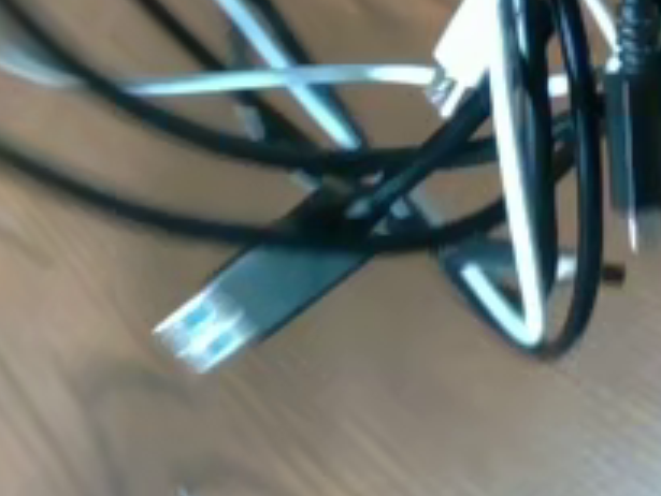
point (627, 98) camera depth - 15.1cm
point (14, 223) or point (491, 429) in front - point (491, 429)
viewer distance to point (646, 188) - 15.2cm
